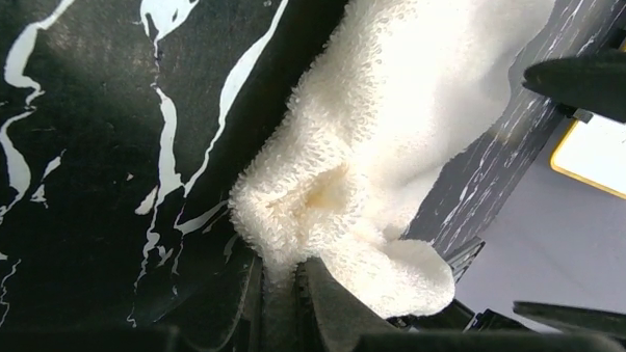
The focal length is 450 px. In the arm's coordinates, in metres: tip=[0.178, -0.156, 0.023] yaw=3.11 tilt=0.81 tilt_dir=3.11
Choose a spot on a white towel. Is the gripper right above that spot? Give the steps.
White towel: pixel (402, 93)
Where the gripper would land: (260, 227)
Offset right in the picture ≈ 0.041 m
Offset up in the picture ≈ 0.045 m
Picture right, in the arm's axes = (cos(yaw), sin(yaw)) = (cos(3.11), sin(3.11)) = (-1.000, 0.032)
Picture up, in the arm's axes = (-sin(yaw), cos(yaw)) = (-0.032, -1.000)
Move = offset right × picture right + offset up × picture up = 0.041 × (-1.000, 0.032) + 0.045 × (-0.032, -1.000) = (-0.042, -0.044) m
New position = tip + move = (0.178, -0.156) + (-0.042, -0.044) = (0.136, -0.200) m
Length of the move = √((-0.042)² + (-0.044)²) = 0.061 m
Lined up (within 0.02 m)? 0.061 ≥ 0.02, so no
